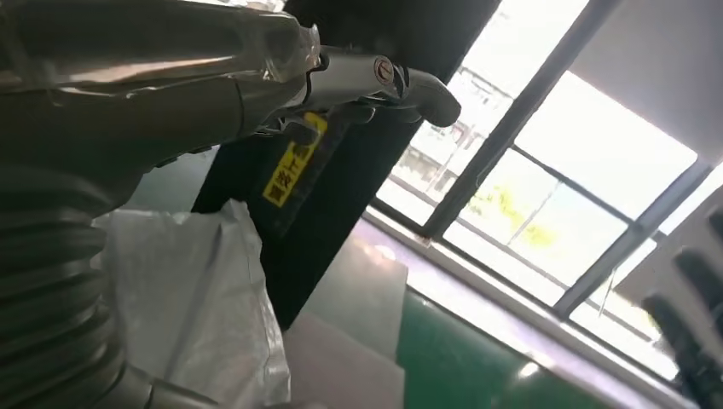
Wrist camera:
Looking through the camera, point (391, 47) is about 26.8 cm away.
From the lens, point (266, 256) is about 33.5 cm away.
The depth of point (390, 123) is 28.8 cm.
